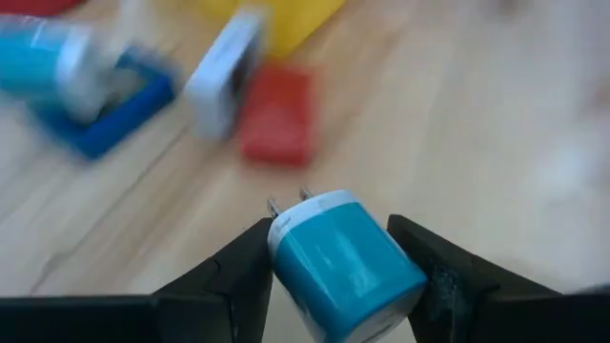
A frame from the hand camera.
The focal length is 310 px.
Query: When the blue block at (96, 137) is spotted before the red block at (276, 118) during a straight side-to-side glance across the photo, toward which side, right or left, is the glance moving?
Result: right
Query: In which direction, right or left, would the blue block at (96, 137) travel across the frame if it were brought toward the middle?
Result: right
